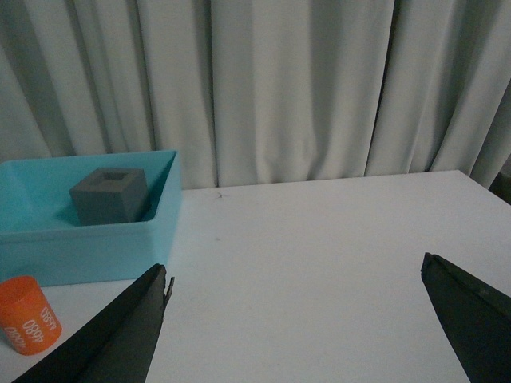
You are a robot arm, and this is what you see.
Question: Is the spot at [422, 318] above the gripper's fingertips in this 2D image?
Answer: no

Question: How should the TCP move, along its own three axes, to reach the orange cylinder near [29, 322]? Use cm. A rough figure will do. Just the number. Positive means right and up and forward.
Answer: -26, -22, 15

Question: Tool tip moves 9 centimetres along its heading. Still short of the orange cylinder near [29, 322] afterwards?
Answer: yes

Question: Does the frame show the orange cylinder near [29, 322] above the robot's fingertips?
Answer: no

